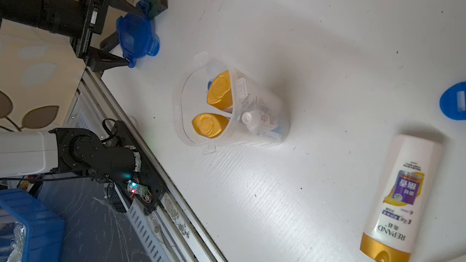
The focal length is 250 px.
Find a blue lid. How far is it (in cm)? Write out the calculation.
Pixel: (133, 28)
Endpoints: (126, 15), (144, 55)
Size in the image = sqrt((144 - 126)^2 + (55 - 15)^2) = 44 px
Real size ≈ 8.0 cm
Depth = focal length * real size / size in the image = 250 * 8.0 / 44 = 45.5 cm
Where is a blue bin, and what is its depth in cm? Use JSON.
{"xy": [43, 223], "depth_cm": 58.0}
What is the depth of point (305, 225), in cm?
30.0
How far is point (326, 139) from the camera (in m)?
0.293
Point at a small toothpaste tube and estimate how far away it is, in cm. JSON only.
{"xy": [414, 156], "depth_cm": 22.8}
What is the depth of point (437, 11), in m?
0.244
